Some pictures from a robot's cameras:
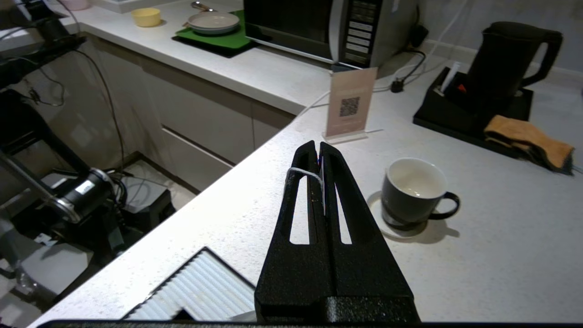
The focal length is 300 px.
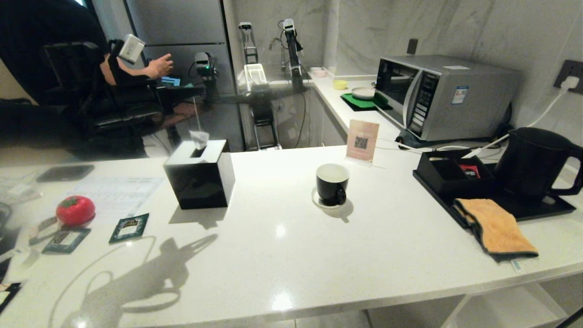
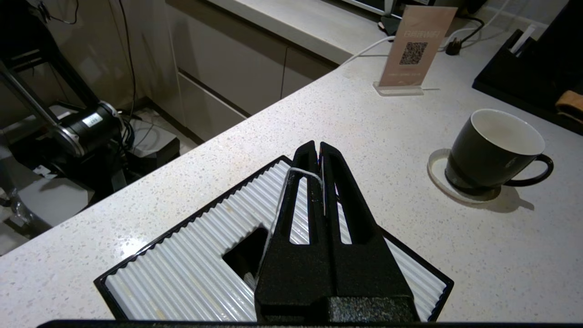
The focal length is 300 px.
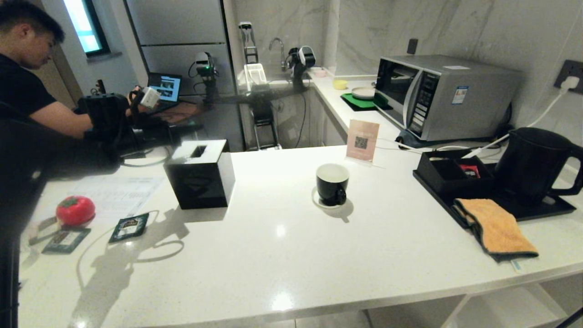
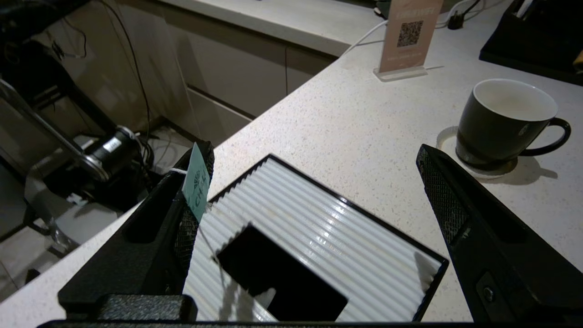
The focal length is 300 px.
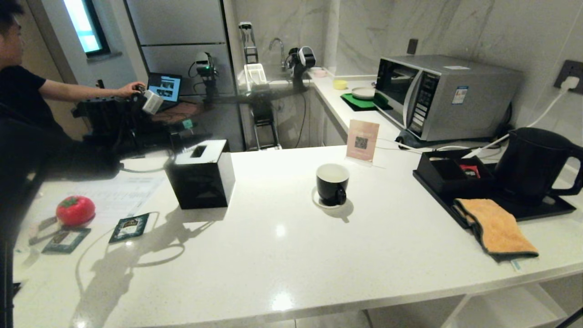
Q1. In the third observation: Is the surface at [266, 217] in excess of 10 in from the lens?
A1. No.

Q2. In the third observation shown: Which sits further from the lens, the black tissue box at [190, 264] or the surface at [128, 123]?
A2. Looks like the surface at [128, 123].

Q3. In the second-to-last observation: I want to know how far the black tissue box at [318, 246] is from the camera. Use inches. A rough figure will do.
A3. It's 6 in away.

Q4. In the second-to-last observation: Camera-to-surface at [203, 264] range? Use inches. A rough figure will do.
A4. About 6 in from the camera.

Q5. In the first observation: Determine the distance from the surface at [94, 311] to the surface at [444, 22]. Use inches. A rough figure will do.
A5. Around 47 in, point to point.

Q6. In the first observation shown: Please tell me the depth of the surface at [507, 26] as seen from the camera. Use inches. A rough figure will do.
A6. It's 28 in away.

